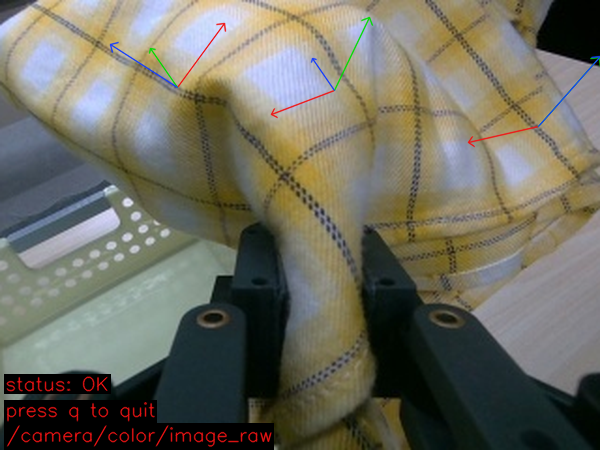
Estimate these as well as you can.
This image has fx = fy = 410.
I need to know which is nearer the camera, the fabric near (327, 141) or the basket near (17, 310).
fabric

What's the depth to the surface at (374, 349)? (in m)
0.078

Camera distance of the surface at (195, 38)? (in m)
0.086

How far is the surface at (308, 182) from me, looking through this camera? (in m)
0.075

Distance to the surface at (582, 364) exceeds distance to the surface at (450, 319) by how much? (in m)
0.200

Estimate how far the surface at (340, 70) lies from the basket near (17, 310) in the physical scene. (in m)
0.351

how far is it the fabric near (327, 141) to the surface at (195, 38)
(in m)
0.038

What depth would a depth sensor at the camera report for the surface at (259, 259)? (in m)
0.080

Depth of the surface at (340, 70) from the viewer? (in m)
0.082

